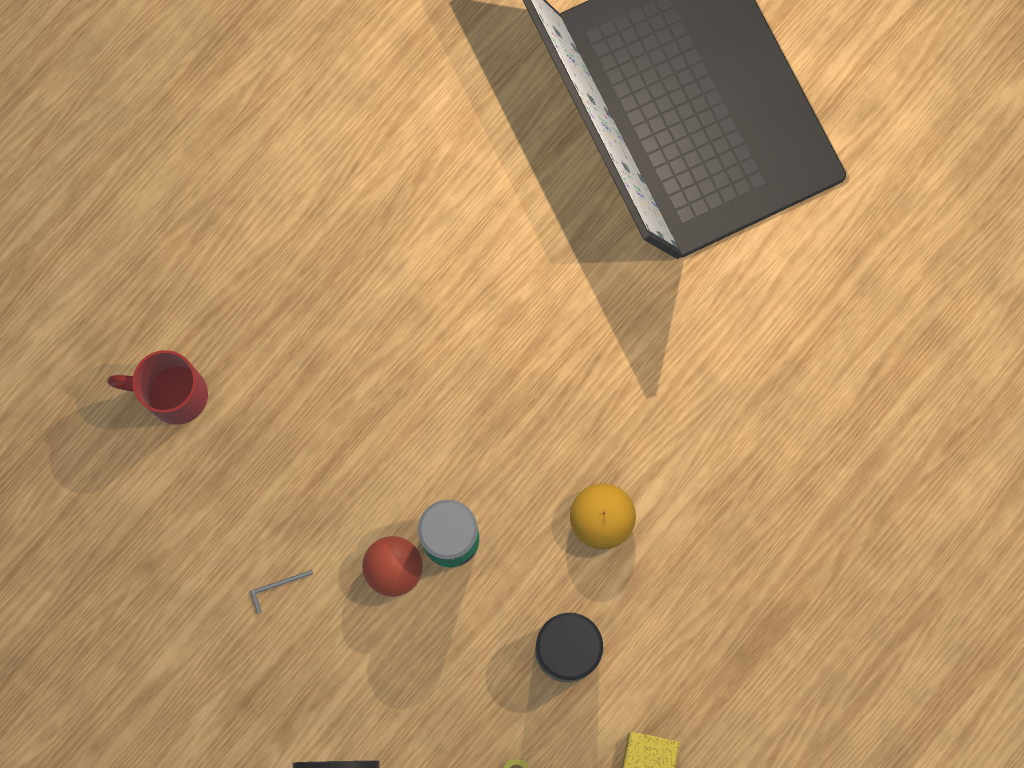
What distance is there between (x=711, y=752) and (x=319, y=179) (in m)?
0.817

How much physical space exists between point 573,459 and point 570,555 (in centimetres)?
11.2

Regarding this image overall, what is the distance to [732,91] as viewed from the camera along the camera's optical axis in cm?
240.6

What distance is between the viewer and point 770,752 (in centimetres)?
228.4

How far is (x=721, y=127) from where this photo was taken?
2.398 meters

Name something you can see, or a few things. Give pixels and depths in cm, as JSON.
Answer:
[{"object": "mug", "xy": [166, 387], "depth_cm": 235.4}]

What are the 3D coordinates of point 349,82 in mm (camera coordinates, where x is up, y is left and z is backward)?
(365, 197, -2421)

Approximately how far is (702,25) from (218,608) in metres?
0.903

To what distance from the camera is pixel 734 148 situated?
2394 mm

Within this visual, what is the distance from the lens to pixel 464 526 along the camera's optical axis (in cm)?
220.7

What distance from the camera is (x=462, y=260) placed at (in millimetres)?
2383

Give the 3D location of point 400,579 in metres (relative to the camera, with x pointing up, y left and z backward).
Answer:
(-0.220, 0.126, -2.256)

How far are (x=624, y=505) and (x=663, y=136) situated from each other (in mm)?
455

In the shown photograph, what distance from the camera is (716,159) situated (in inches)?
94.11

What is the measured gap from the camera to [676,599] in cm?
231.4
